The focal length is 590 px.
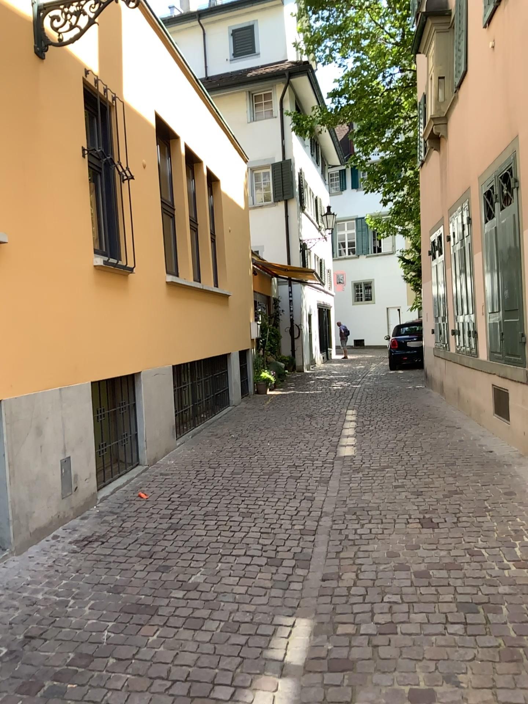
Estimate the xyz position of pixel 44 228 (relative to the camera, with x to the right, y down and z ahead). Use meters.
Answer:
(-1.65, -0.91, 4.36)

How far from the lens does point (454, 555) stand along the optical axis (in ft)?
11.6

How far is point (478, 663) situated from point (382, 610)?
1.88 ft

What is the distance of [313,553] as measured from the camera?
376cm

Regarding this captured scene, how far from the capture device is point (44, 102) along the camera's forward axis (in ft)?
14.7

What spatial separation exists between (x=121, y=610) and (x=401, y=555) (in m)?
1.68

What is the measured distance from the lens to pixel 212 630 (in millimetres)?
2854

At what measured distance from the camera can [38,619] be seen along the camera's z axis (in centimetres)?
300

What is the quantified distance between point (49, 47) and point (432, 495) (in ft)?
15.1

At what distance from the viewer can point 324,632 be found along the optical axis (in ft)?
9.16

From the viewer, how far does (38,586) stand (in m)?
3.37

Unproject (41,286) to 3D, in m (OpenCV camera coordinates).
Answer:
(-1.64, -0.47, 4.28)

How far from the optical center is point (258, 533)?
4129 millimetres

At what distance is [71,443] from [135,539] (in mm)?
1011

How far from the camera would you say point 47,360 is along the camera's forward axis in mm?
4309

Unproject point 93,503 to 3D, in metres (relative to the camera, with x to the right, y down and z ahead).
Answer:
(-1.42, 1.27, 4.83)
